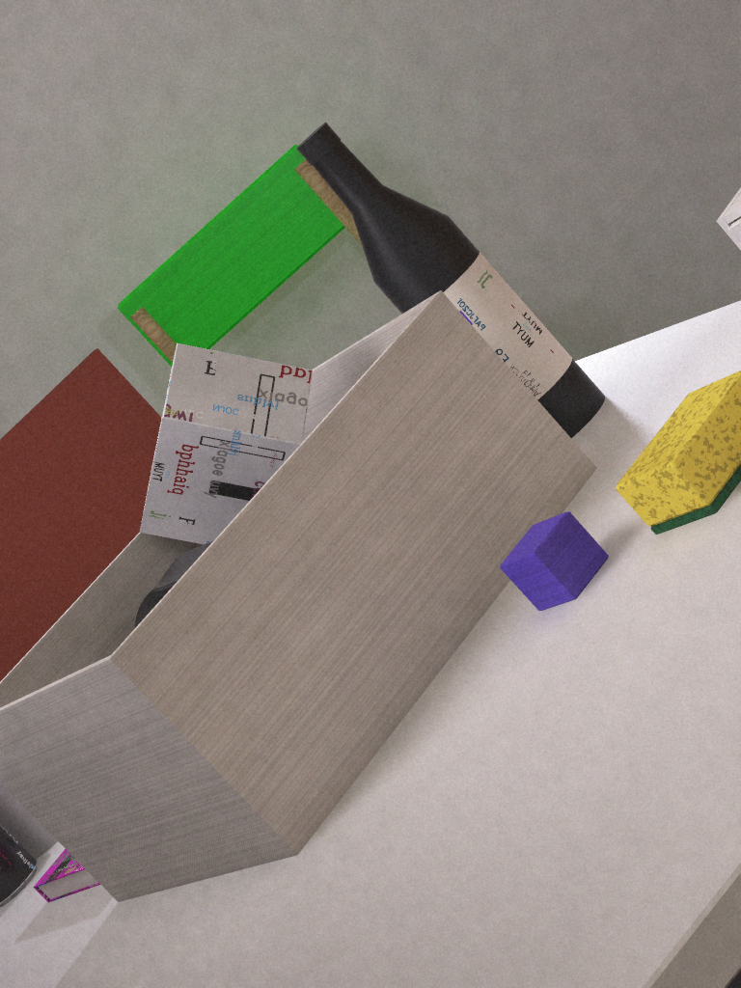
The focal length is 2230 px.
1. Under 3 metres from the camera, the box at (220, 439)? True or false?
true
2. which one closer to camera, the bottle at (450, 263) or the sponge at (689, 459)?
the sponge
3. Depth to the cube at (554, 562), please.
about 1.37 metres
